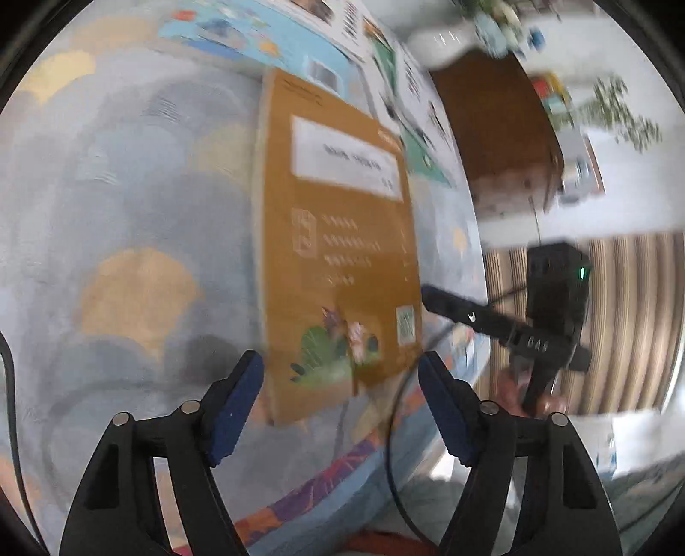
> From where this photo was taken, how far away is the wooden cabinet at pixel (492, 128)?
About 16.8 inches
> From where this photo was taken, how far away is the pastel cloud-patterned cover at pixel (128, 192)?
About 3.2 inches
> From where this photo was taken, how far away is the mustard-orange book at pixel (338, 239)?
About 6.5 inches
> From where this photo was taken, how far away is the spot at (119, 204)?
About 3.1 inches
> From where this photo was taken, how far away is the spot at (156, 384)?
About 3.4 inches
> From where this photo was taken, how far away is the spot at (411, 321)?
About 8.7 inches
